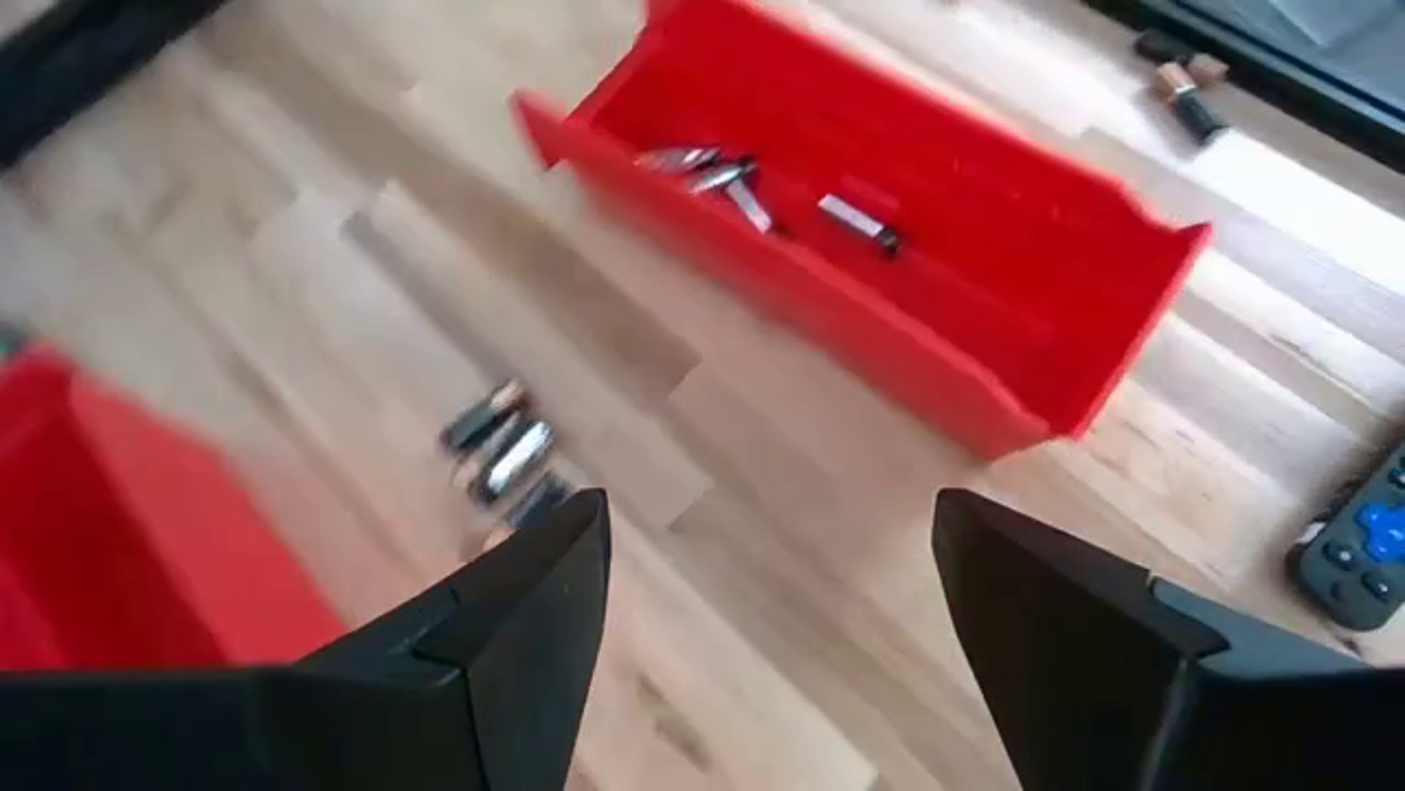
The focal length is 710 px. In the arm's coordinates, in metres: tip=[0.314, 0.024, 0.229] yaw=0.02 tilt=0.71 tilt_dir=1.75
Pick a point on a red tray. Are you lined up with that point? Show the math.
Red tray: at (993, 326)
Where the gripper would land if lowered straight down: (809, 602)
Offset right in the picture: about 0.100 m
Offset up in the picture: about 0.135 m
Picture right, in the arm's axes = (cos(yaw), sin(yaw)) = (cos(0.02), sin(0.02)) = (1.000, 0.020)
Picture up, in the arm's axes = (-sin(yaw), cos(yaw)) = (-0.020, 1.000)
Move = offset right * picture right + offset up * picture up = 0.100 * (1.000, 0.020) + 0.135 * (-0.020, 1.000) = (0.097, 0.137) m
Goal = tip + move = (0.314, 0.024) + (0.097, 0.137) = (0.411, 0.161) m
Distance to move = sqrt(0.097^2 + 0.137^2) = 0.168 m
Lined up (within 0.02 m)? 0.168 >= 0.02, so no
